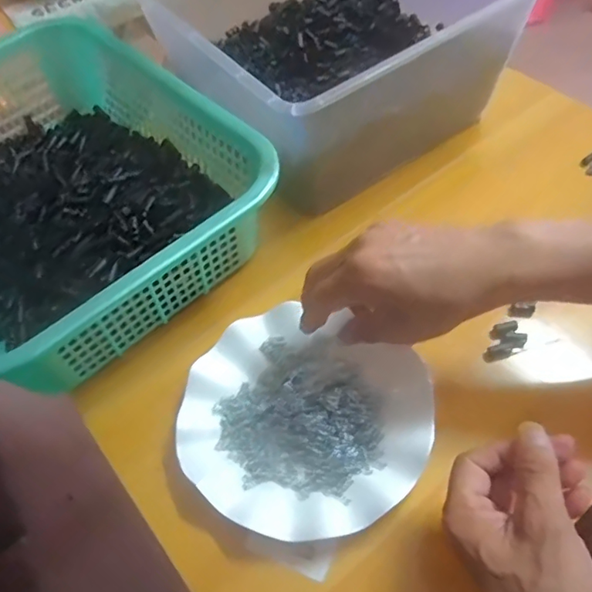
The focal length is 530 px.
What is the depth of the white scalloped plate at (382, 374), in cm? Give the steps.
Edge pixels: (174, 423), (434, 423)
True size ~ 19.6 cm
Size in the image = 434 - 174 = 260 px
Distance = focal length * true size / size in the image = 530 * 19.6 / 260 = 40.0 cm
